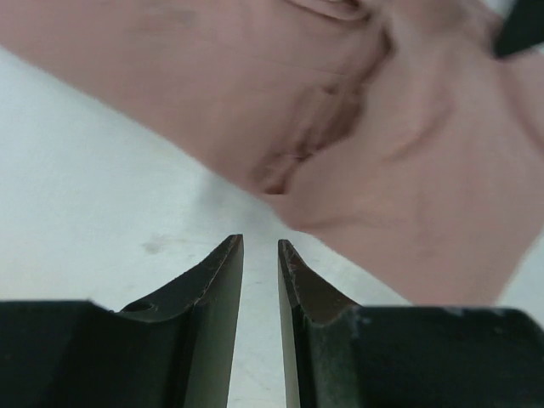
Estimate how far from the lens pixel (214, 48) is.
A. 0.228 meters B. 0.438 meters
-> A
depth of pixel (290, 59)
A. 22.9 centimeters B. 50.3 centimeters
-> A
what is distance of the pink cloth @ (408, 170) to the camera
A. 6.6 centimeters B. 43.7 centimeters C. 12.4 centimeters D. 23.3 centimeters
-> D
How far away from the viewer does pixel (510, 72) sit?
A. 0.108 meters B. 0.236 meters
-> B
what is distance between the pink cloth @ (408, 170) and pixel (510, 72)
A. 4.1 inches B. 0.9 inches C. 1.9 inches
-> A
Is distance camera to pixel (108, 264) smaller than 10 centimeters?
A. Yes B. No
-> B
